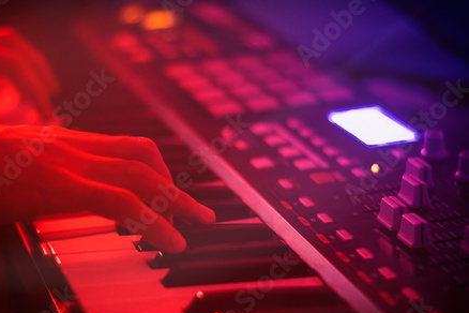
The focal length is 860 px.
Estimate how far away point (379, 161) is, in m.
0.490
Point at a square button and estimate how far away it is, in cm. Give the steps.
Pixel: (224, 108)
Opposite edges: (208, 109), (241, 107)
Size in the image = √((241 - 208)² + (109 - 107)²) = 33 px
True size ≈ 2.3 cm
Distance from the camera = focal length × true size / size in the image = 860 × 2.3 / 33 = 59.9 cm
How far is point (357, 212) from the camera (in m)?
0.446
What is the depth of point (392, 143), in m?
0.512
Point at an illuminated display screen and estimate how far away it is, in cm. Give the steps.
Pixel: (373, 125)
Opposite edges: (328, 114), (418, 137)
Size in the image = √((418 - 328)² + (137 - 114)²) = 93 px
True size ≈ 5.7 cm
Distance from the camera = focal length × true size / size in the image = 860 × 5.7 / 93 = 52.7 cm
